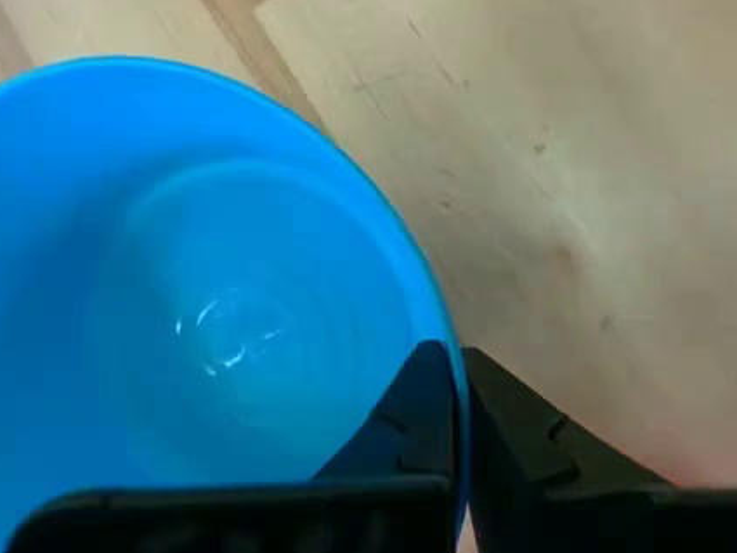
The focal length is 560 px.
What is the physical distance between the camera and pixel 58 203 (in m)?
0.12

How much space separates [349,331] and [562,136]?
7.1cm

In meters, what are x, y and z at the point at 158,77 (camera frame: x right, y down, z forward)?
(-0.035, -0.034, 0.097)

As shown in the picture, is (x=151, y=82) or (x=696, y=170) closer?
(x=151, y=82)

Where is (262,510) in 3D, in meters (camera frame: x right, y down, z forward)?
(-0.007, 0.015, 0.036)

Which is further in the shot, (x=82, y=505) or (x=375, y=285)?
(x=375, y=285)

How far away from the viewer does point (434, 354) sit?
0.327 ft

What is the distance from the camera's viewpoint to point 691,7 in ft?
0.42

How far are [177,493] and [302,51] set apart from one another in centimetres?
13.8

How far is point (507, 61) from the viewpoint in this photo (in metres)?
0.14

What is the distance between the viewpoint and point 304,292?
13.3 cm

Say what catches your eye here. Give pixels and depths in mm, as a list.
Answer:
- blue mini bowl [146,302]: 140 mm

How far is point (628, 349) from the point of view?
5.25 inches

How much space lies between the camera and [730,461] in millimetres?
128

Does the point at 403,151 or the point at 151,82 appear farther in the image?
the point at 403,151

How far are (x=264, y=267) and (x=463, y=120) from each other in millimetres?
62

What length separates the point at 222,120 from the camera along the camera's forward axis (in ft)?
0.37

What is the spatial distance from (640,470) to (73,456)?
0.403 ft
